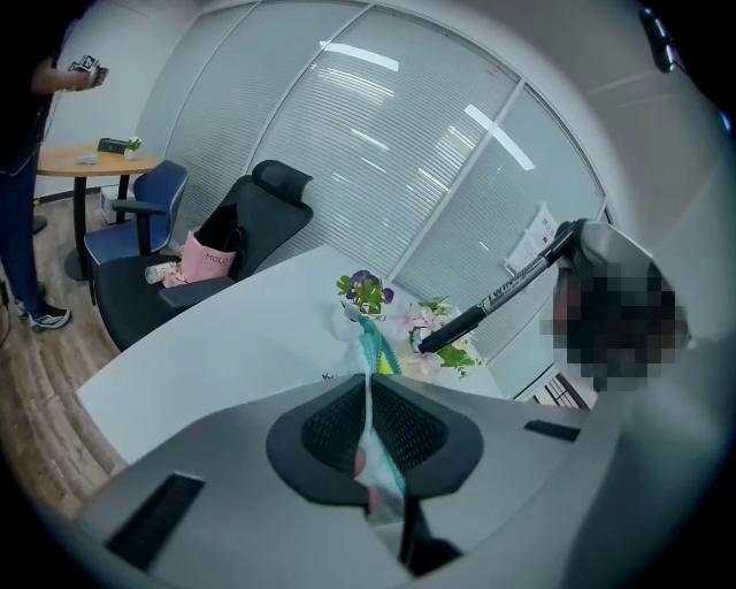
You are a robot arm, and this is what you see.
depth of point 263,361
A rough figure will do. Looks like 23 centimetres.
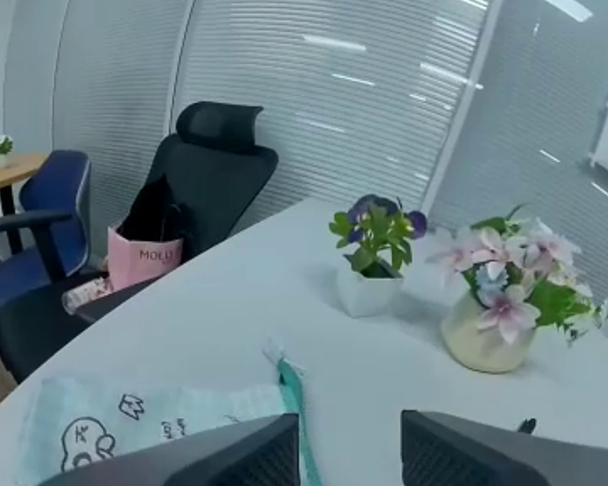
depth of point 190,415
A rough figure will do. Looks like 16 centimetres.
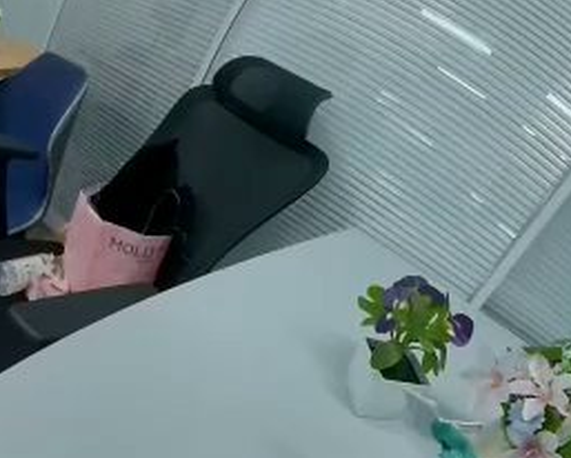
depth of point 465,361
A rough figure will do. Looks like 51 centimetres.
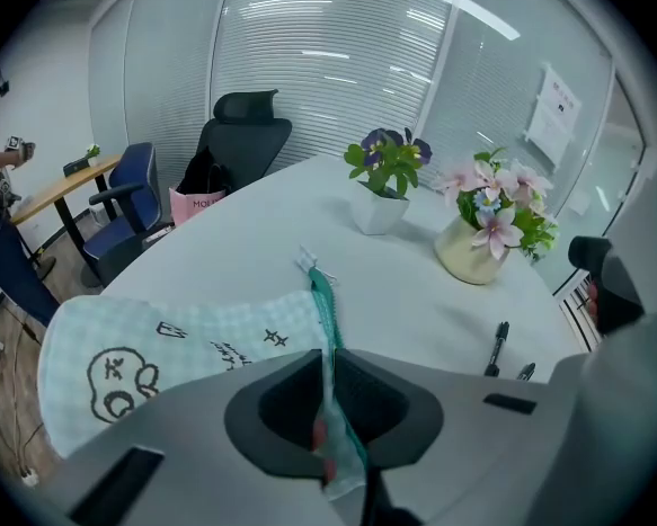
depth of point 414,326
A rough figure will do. Looks like 15 centimetres.
